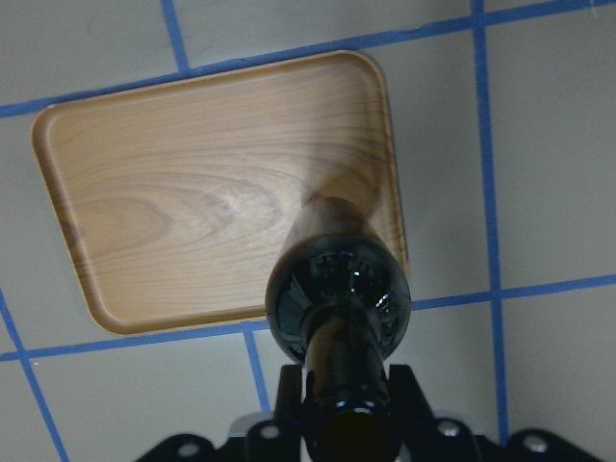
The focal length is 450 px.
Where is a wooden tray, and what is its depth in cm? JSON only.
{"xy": [180, 182], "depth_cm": 40.1}
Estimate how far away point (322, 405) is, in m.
0.127
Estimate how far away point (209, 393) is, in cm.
46.8
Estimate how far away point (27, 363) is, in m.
0.466
